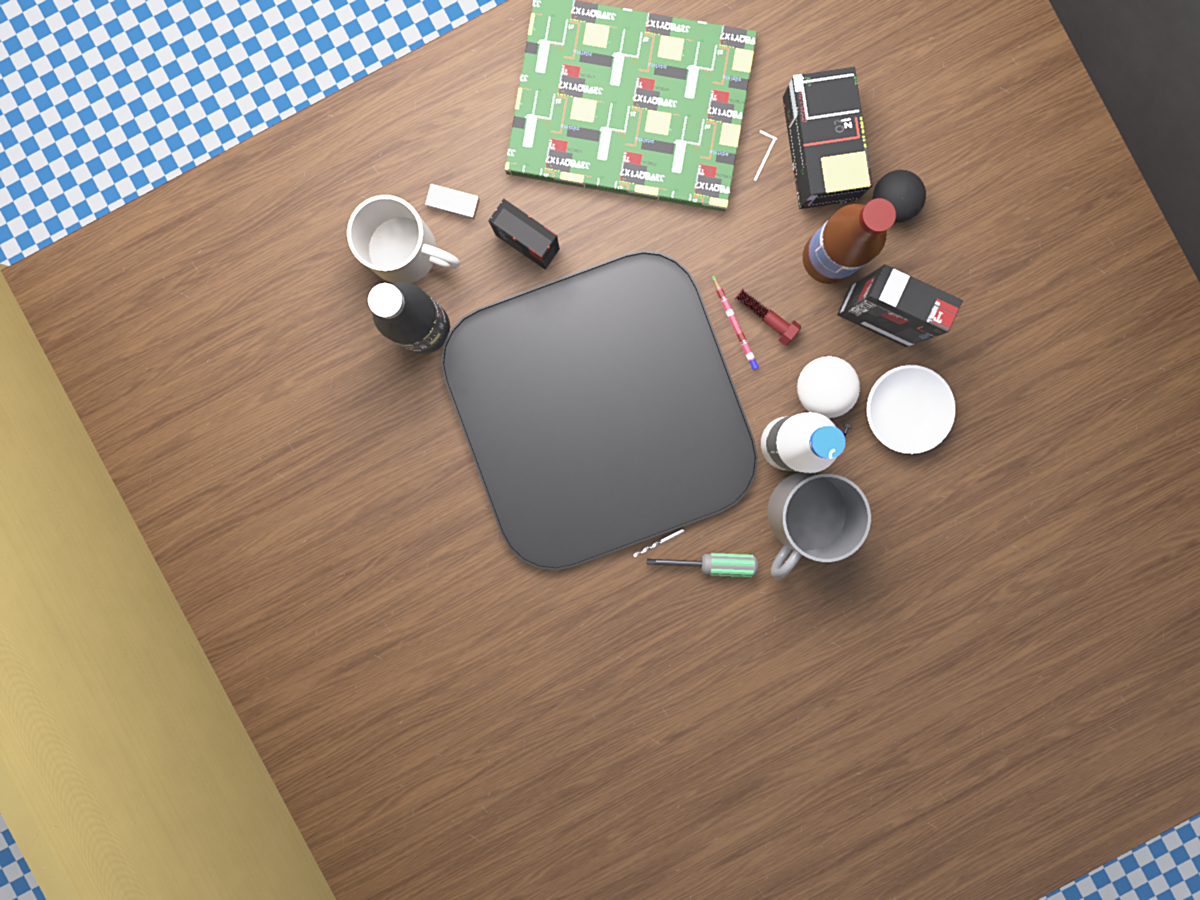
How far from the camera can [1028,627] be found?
1.286m

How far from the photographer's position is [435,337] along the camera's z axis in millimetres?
1215

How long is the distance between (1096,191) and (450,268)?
72.4 cm

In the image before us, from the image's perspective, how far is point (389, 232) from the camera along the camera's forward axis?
4.207ft

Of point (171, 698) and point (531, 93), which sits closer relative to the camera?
point (171, 698)

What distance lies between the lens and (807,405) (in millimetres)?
1243

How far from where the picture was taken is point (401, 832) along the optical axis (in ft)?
4.220

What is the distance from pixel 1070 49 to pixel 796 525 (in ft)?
2.012

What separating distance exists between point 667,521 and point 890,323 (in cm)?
32.1

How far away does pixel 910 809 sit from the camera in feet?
4.220

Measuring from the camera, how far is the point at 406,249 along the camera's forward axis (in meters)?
1.282

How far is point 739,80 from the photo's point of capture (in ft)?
4.140

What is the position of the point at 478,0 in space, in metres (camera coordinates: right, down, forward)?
(-0.199, -0.737, 1.888)

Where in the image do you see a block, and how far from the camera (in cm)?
[452,201], 126.9 cm

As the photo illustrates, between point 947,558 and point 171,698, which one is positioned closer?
point 171,698

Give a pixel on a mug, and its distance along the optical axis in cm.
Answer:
(395, 240), 128.2 cm

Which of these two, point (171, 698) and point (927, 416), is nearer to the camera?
point (171, 698)

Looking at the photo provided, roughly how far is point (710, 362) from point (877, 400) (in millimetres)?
189

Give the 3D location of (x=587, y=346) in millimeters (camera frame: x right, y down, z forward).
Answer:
(-14, -115, 1283)
